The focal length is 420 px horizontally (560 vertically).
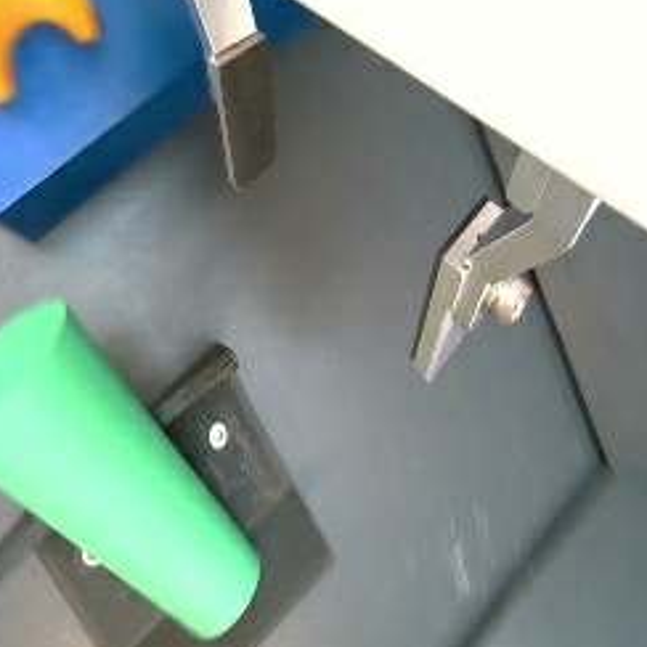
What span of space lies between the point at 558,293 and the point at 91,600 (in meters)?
0.327

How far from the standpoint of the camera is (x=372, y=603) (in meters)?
0.268

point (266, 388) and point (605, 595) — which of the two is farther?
point (605, 595)

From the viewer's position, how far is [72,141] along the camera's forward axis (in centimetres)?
17.0

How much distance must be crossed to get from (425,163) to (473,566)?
0.214m

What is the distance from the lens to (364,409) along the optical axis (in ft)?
0.874

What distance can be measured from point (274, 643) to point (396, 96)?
0.887ft

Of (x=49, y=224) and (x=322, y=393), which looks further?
(x=322, y=393)

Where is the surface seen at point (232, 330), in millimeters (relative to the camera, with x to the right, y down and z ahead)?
(-53, 3, 240)

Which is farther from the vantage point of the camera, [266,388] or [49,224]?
[266,388]

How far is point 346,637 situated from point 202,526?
138 millimetres

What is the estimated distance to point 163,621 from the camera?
0.219 m

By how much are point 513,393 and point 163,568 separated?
249mm

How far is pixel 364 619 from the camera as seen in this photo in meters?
0.266

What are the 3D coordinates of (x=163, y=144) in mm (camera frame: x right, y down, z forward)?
(-89, -75, 228)

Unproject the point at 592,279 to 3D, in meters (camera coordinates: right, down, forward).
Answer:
(0.185, -0.023, 0.287)

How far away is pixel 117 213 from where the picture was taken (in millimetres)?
220

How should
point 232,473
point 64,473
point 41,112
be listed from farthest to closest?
point 232,473, point 41,112, point 64,473

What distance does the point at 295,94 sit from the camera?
25.2cm

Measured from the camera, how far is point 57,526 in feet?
0.446

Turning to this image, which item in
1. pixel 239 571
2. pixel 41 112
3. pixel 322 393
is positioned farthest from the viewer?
pixel 322 393

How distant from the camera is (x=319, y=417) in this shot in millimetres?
257

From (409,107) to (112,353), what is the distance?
21.7 cm
